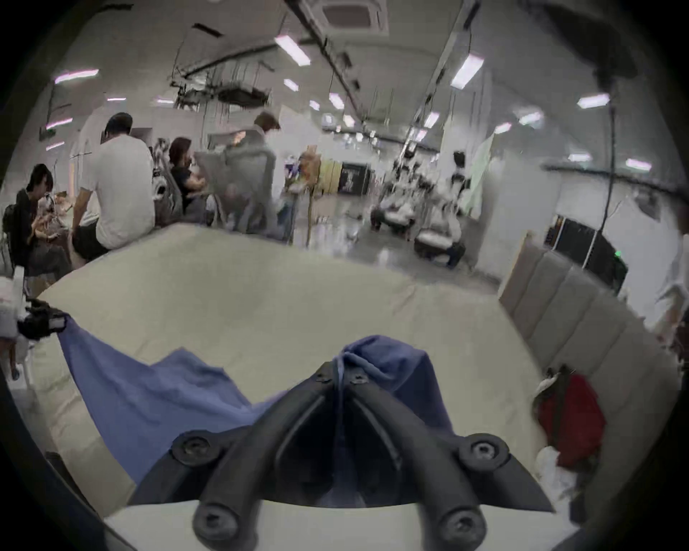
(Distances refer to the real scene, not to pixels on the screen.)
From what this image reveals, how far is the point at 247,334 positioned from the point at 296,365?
144 mm

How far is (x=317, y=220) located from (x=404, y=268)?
5.990 feet

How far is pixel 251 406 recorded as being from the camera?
0.952 feet

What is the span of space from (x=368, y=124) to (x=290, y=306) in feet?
24.758

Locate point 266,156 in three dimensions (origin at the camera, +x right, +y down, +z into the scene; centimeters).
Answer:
(-36.8, -55.8, 80.9)

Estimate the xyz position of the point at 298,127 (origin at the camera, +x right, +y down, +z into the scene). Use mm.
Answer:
(-1529, -4957, 5553)

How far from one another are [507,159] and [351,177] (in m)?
5.208

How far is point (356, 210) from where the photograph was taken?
4.788 m

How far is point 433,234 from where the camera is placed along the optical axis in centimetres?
255.6

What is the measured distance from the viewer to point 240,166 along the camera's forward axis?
2.677ft

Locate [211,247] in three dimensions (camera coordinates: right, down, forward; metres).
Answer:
(-0.609, -0.129, 0.807)

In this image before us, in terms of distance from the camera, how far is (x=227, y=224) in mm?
1022

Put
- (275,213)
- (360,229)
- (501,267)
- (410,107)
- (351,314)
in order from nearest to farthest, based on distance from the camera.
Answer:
(351,314)
(275,213)
(501,267)
(360,229)
(410,107)

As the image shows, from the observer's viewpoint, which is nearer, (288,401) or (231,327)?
(288,401)

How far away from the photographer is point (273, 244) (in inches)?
37.22

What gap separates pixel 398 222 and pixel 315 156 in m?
2.061

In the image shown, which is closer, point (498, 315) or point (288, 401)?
point (288, 401)

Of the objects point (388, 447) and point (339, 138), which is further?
point (339, 138)

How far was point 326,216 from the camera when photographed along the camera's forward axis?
12.256 feet

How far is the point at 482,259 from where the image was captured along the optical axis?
8.003ft

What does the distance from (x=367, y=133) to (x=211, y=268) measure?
7.286m

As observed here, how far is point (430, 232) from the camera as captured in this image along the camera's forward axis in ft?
8.585

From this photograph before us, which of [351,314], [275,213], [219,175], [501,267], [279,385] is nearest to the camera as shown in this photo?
[279,385]
